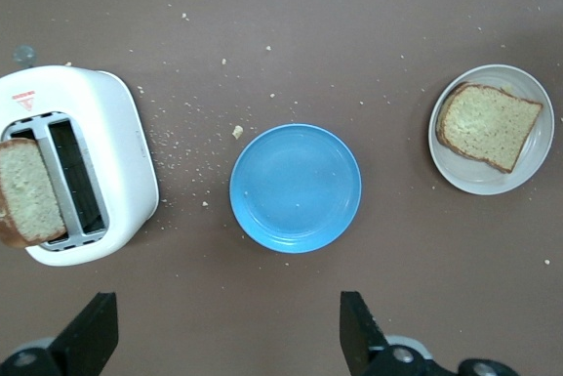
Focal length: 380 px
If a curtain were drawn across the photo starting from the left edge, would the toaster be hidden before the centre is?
Yes
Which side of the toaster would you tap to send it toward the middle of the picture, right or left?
Left
